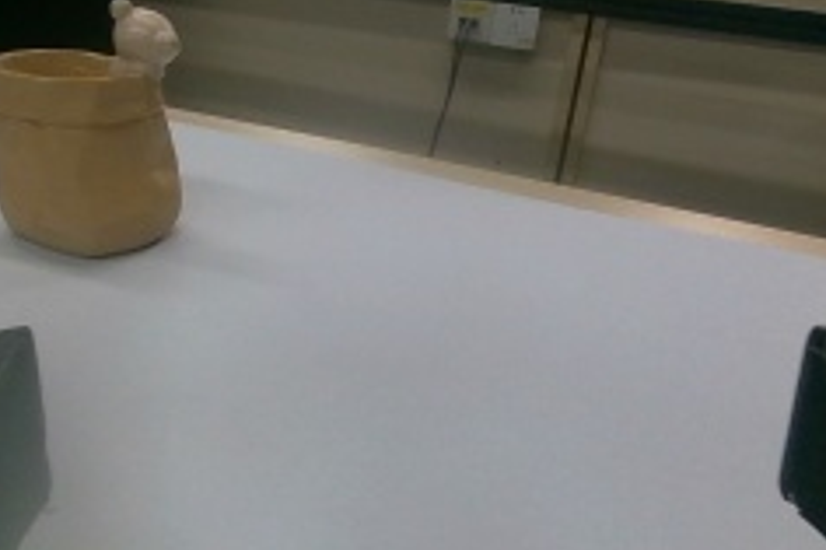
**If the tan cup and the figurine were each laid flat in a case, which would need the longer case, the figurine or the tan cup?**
the tan cup

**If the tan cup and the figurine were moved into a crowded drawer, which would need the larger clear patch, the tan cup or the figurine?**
the tan cup

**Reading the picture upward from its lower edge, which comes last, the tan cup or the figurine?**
the figurine

